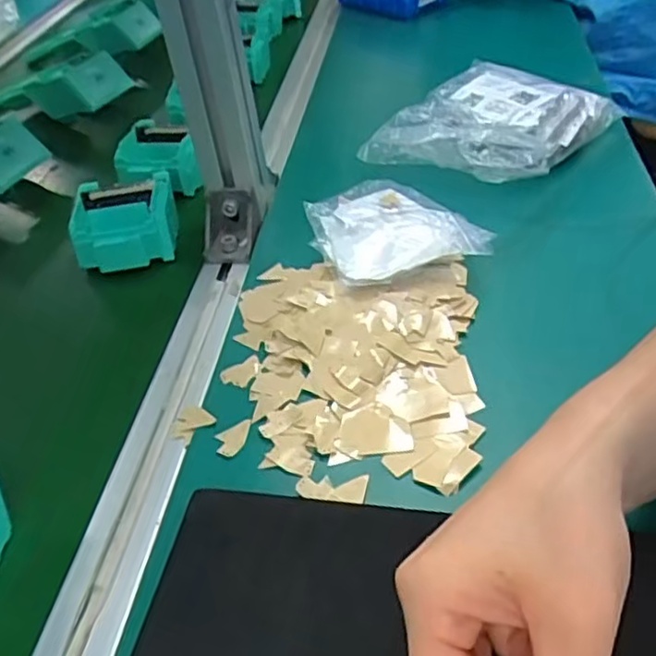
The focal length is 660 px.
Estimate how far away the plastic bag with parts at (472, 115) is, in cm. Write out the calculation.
Edges: (357, 156), (620, 115)
Real size ≈ 22.8 cm
Size in pixels = √((620 - 357)² + (156 - 115)²) = 266 px
Depth = focal length · real size / size in pixels = 660 · 22.8 / 266 = 56.6 cm
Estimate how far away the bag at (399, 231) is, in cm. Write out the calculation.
Edges: (337, 272), (492, 233)
Real size ≈ 11.8 cm
Size in pixels = √((492 - 337)² + (272 - 233)²) = 160 px
Depth = focal length · real size / size in pixels = 660 · 11.8 / 160 = 48.7 cm
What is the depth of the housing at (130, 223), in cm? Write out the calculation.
Edges: (68, 224), (178, 224)
Real size ≈ 8.7 cm
Size in pixels = 178 - 68 = 110 px
Depth = focal length · real size / size in pixels = 660 · 8.7 / 110 = 52.2 cm
